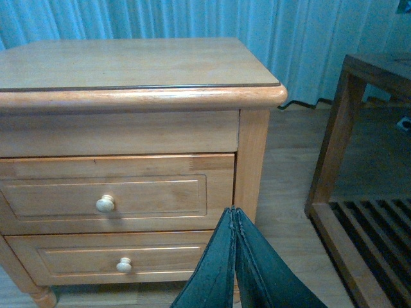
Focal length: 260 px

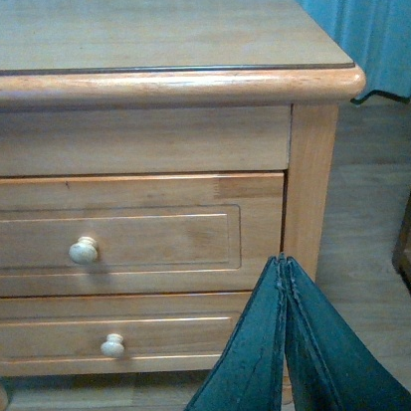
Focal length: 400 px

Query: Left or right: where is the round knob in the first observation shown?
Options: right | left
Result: left
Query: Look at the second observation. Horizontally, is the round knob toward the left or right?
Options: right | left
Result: left
